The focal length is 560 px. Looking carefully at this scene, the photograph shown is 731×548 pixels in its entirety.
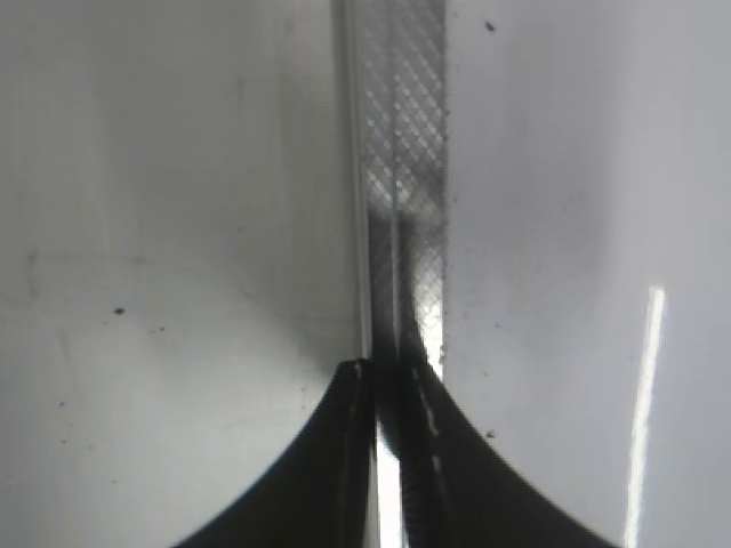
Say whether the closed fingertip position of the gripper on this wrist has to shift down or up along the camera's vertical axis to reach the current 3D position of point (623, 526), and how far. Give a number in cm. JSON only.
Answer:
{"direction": "down", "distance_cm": 3.5}

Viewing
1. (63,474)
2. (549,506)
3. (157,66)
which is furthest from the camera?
(63,474)

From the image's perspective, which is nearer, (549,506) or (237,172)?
(549,506)

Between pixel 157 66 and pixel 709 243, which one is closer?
pixel 157 66

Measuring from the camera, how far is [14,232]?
109 millimetres

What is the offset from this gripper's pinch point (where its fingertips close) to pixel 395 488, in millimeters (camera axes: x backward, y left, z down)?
(-13, -4, 20)

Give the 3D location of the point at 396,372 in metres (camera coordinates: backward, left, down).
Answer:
(-0.123, -0.007, 0.026)

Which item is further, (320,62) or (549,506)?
(320,62)

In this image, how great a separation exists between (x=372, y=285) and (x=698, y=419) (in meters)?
0.092

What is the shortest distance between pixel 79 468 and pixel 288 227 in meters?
0.073

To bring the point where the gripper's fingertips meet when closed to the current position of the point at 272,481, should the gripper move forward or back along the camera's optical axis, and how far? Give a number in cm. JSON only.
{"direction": "back", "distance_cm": 4.3}

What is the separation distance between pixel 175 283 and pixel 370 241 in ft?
0.137

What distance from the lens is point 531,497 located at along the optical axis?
72 mm

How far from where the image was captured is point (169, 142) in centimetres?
10.9

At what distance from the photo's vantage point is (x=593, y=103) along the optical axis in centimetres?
11.6

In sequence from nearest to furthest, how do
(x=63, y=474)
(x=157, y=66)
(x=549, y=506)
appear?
(x=549, y=506) < (x=157, y=66) < (x=63, y=474)

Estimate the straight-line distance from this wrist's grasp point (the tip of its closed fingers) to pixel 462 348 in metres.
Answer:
0.025

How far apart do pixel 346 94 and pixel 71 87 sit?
0.165 feet

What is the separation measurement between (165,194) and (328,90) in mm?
38

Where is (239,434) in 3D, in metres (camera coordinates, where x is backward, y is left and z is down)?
(-0.129, 0.029, 0.041)

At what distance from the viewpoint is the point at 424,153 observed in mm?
114

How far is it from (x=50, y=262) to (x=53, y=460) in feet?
0.154

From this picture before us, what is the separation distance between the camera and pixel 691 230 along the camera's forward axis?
12.8 cm

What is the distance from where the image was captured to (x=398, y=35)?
0.106m

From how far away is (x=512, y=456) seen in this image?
135 millimetres

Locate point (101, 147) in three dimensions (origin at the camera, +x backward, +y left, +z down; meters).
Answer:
(-0.107, 0.050, -0.020)

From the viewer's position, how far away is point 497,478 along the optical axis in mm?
76
